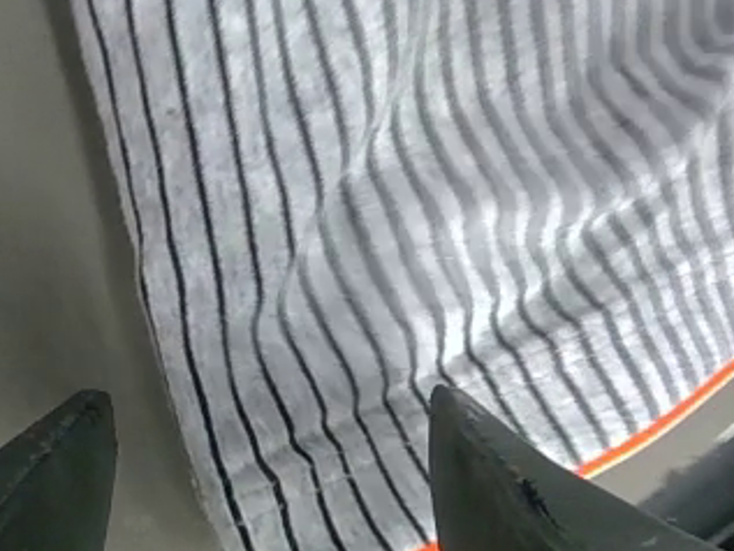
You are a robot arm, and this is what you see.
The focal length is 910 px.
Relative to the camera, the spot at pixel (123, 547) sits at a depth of 15.6 cm.
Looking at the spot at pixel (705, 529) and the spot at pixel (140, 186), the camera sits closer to the spot at pixel (140, 186).
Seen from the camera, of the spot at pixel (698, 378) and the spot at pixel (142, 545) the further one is the spot at pixel (698, 378).
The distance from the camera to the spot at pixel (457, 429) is 12.7 cm.
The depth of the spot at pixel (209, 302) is 15.0 cm.
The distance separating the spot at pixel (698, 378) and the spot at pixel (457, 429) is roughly 7.8 cm.
